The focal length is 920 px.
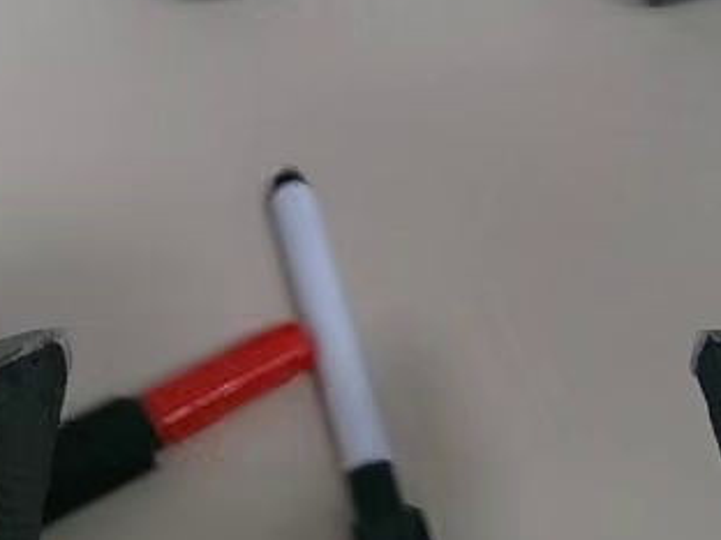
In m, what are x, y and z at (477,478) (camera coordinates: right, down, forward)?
(0.021, 0.039, 0.170)

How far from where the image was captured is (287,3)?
24.2cm

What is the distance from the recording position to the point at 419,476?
170 mm

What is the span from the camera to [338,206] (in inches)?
7.99

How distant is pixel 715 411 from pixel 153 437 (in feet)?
0.335

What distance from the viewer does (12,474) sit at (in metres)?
0.083

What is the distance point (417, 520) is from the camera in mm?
160

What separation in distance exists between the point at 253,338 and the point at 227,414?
16mm

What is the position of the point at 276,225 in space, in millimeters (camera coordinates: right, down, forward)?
(-19, -10, 200)

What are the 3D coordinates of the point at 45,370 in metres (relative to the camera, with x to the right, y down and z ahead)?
(-0.033, 0.011, 0.094)

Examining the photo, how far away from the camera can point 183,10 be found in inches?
9.44

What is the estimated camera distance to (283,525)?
0.541 ft

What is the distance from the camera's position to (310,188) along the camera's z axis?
0.674 feet

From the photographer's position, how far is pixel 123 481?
6.49 inches
